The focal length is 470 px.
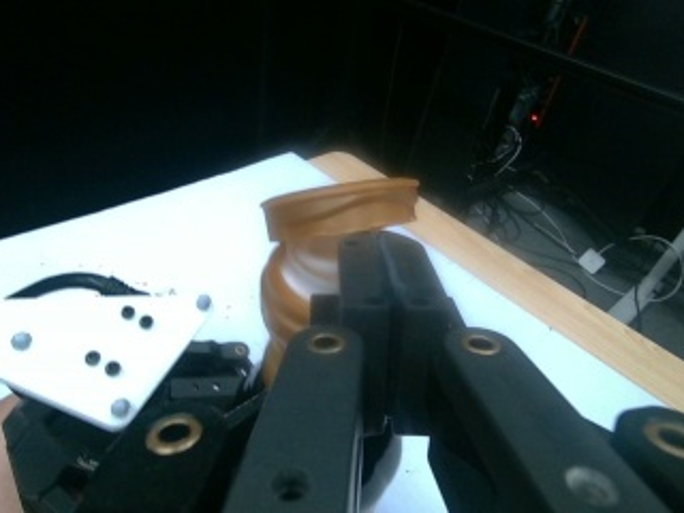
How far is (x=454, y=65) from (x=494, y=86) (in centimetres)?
17.6

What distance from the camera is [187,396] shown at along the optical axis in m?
0.206

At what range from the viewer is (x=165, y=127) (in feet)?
3.215

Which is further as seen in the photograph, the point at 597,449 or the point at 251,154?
the point at 251,154

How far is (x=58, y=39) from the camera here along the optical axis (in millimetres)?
745

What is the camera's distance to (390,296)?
0.084 meters

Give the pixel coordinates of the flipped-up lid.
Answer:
[340,210]

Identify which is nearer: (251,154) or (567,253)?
(251,154)

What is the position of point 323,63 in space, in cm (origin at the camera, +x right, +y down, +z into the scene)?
(-5.0, -53.0, 127.0)

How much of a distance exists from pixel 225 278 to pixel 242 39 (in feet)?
2.557

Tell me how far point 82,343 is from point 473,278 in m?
0.410

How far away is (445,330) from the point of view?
0.258ft

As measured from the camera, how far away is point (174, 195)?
20.78 inches

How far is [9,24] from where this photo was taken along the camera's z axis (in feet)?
2.246

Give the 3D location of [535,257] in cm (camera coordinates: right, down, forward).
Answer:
(69.7, 0.4, 167.7)

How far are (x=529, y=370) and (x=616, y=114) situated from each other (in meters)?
1.828

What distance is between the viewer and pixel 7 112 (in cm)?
74.2

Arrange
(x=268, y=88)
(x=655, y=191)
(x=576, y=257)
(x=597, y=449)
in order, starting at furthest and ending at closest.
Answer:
1. (x=576, y=257)
2. (x=655, y=191)
3. (x=268, y=88)
4. (x=597, y=449)
